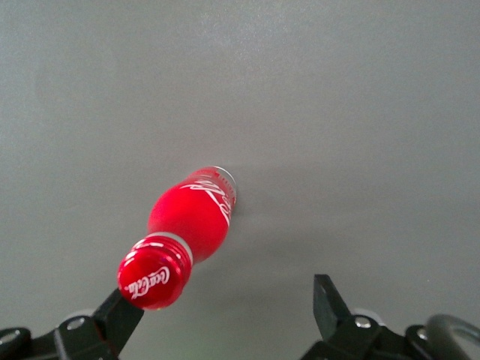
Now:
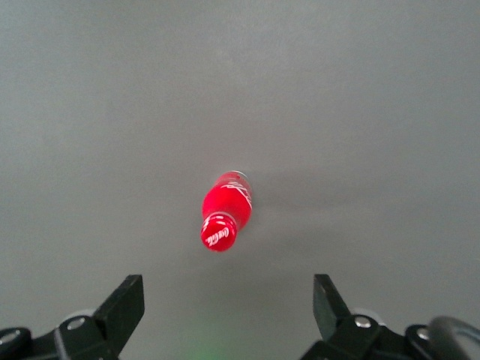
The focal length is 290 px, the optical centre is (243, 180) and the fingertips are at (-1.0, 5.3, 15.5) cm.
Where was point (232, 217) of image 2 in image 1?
[185, 243]
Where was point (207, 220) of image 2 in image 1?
[136, 249]
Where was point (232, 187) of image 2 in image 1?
[199, 189]
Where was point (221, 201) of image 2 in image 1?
[173, 211]
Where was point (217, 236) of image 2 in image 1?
[148, 282]
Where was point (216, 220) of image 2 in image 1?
[151, 249]
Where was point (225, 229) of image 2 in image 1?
[163, 270]
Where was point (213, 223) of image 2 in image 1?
[143, 258]
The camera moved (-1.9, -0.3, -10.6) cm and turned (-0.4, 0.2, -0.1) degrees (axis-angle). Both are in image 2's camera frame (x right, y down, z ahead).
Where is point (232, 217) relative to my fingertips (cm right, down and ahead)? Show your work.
Same point in image 1: (185, 243)
Lens distortion: small
Corrected for the turn = (185, 243) rotated by (0.4, -0.2, 0.1) degrees = (184, 241)
Parallax in x = 184 - 232 = -48 px
Pixels from centre = 184 - 243 = -59 px
Depth = (focal length * move right - pixels from centre * move ahead) / parallax = (290 * (-1.9) - (-59) * (-10.6)) / (-48) = (-551 - 625.4) / (-48) = -1176.4 / (-48) = 24.5 cm
Right of the camera = (x - centre x) * depth / focal length = (232 - 243) * 24.5 / 290 = -0.9 cm
Down from the camera = (y - centre y) * depth / focal length = (217 - 180) * 24.5 / 290 = 3.1 cm
From the fingertips = (right, down, depth) - fingertips = (-0.9, 3.1, 24.5) - (-1.0, 5.3, 15.5) = (0.1, -2.2, 9.0) cm
Between the fingers? no
